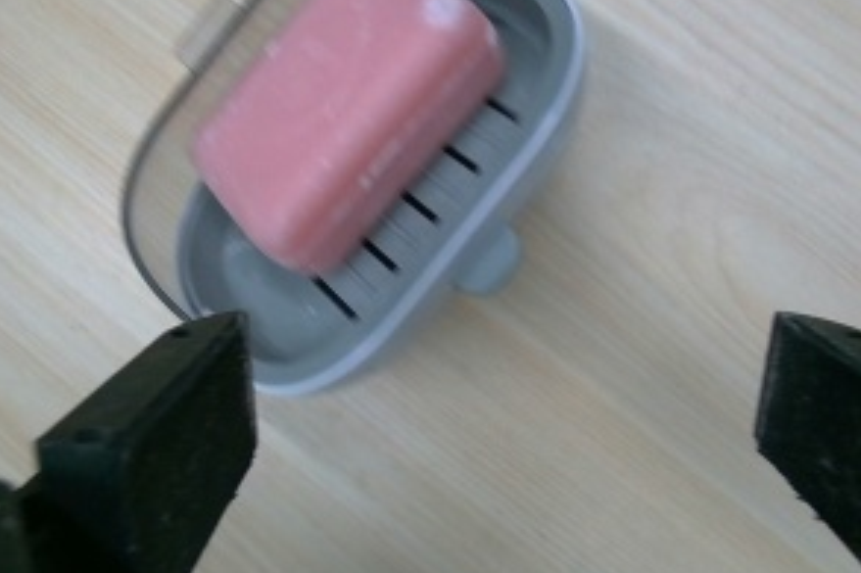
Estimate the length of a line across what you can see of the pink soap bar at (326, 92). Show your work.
Actual span ≈ 5.2 cm
Endpoints: (271, 45), (418, 171)
Apparent span = sqrt((418 - 271)^2 + (171 - 45)^2) = 194 px
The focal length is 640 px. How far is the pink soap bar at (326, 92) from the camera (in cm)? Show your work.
Depth = focal length * actual span / apparent span = 640 * 5.2 / 194 = 17.2 cm
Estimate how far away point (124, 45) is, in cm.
21.9
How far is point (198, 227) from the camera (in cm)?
18.3
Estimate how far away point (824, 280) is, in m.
0.200
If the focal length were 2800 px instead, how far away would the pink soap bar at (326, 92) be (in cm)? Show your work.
Depth = focal length * actual span / apparent span = 2800 * 5.2 / 194 = 75.1 cm
